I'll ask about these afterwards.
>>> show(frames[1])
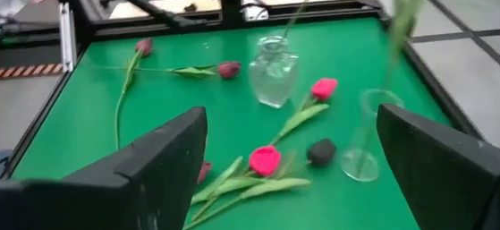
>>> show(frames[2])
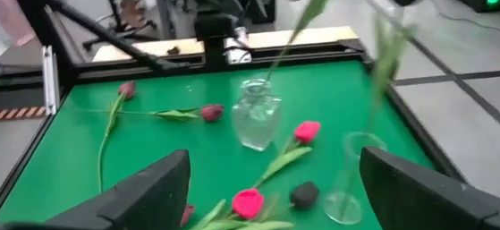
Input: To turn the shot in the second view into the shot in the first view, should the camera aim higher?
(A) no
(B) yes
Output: A
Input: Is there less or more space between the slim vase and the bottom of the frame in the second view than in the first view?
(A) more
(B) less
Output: B
